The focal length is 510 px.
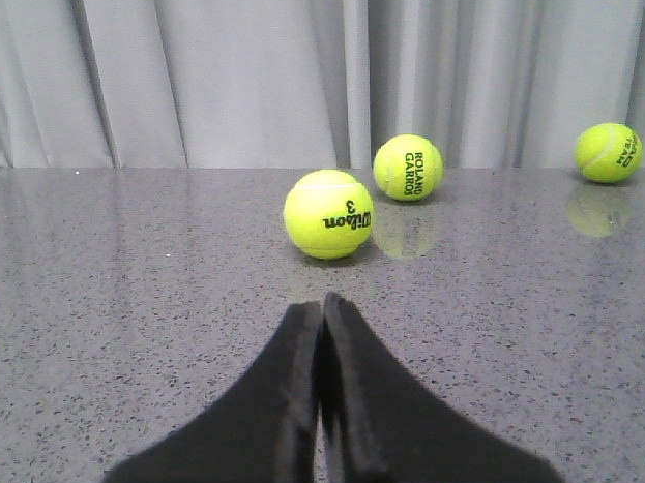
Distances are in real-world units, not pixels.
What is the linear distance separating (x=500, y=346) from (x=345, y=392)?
0.747 feet

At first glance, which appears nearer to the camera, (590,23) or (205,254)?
(205,254)

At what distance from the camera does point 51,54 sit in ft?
2.011

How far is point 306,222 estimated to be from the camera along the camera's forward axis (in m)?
0.362

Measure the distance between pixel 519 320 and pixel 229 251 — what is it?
0.226 metres

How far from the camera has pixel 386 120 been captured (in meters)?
0.641

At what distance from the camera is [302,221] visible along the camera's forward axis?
0.364 meters

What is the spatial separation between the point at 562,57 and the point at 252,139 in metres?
0.386

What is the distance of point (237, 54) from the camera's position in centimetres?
60.4

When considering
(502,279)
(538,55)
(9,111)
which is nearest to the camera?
(502,279)

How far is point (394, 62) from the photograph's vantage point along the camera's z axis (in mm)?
609

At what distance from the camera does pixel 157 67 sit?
61.6 centimetres

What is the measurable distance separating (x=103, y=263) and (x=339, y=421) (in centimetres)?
36.4

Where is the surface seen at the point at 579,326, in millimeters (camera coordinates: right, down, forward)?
(150, 49, 303)

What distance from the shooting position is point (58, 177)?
2.155 feet

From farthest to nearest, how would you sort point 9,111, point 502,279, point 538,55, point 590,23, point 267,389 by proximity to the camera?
point 9,111
point 538,55
point 590,23
point 502,279
point 267,389

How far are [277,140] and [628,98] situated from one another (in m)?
0.423

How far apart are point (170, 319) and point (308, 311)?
23.1 cm

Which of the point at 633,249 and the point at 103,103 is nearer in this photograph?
the point at 633,249

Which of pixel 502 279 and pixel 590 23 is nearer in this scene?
pixel 502 279

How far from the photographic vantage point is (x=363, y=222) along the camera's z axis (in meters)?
0.372

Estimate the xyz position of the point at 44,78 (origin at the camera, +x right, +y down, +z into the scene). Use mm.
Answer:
(-346, -203, 627)

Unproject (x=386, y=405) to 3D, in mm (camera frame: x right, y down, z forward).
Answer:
(9, 24, 74)
